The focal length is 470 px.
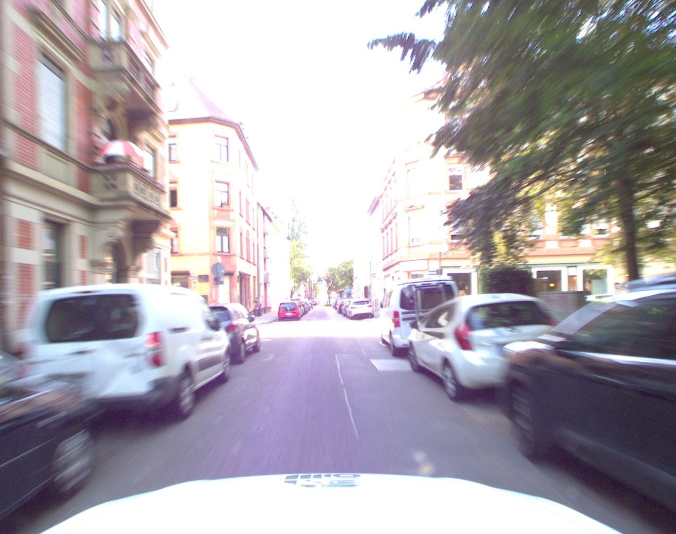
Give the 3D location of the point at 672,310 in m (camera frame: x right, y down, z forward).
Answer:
(2.01, 0.27, 2.91)

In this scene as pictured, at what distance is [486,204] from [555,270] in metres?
21.7

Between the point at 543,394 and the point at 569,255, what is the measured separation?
30238 millimetres

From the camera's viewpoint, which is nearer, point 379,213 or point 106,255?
point 106,255

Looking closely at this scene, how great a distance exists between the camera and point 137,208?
13019 millimetres

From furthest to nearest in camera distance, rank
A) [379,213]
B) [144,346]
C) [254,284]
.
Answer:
[379,213]
[254,284]
[144,346]

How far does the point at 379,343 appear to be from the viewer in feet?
50.1

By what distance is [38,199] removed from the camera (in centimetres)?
1011

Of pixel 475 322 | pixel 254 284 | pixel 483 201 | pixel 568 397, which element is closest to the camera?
pixel 568 397

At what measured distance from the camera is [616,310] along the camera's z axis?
139 inches

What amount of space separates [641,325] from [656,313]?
0.16 m

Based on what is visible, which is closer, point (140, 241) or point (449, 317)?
point (449, 317)

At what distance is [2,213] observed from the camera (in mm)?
8932

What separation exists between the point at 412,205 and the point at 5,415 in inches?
1231

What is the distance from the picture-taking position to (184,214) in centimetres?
3302

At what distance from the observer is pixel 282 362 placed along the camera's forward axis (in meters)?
10.8

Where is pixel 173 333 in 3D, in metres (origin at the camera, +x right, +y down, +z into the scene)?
(-2.10, 0.84, 5.77)

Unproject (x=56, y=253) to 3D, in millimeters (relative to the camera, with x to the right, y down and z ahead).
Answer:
(-7064, -327, 11382)

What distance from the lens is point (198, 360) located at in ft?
21.8

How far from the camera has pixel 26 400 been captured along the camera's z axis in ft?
10.2

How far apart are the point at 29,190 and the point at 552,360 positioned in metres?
10.6

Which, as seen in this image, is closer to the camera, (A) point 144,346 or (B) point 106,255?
(A) point 144,346

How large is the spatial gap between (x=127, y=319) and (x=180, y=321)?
90 centimetres
